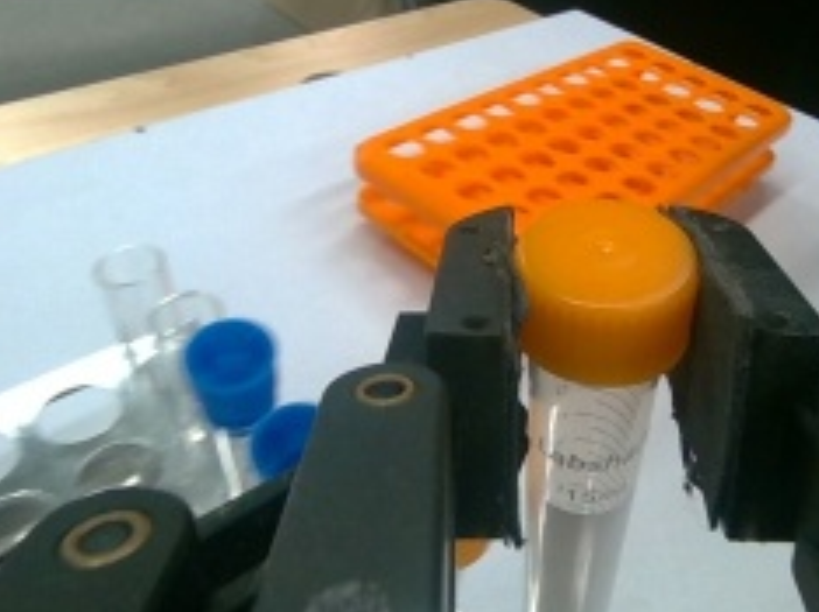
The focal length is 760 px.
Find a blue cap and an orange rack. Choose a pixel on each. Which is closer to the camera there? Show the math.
Blue cap: pixel (229, 351), depth ≈ 14.0 cm
Orange rack: pixel (624, 127), depth ≈ 40.3 cm
Depths: 14.0 < 40.3
Closer: blue cap
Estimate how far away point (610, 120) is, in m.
0.413
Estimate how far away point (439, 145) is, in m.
0.364
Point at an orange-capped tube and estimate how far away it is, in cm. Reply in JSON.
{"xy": [603, 253], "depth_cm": 9.5}
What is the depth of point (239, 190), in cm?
39.2
